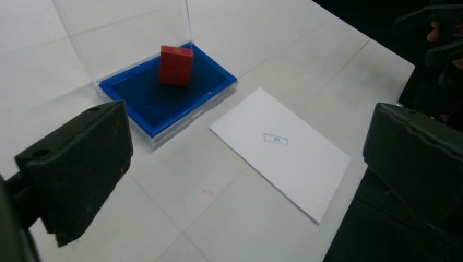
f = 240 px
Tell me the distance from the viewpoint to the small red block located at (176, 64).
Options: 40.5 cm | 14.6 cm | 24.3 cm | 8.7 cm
24.3 cm
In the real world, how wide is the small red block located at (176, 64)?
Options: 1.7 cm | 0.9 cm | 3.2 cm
3.2 cm
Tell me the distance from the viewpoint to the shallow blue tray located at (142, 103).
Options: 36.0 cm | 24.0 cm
24.0 cm
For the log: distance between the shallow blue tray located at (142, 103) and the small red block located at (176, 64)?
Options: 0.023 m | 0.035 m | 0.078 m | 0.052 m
0.052 m
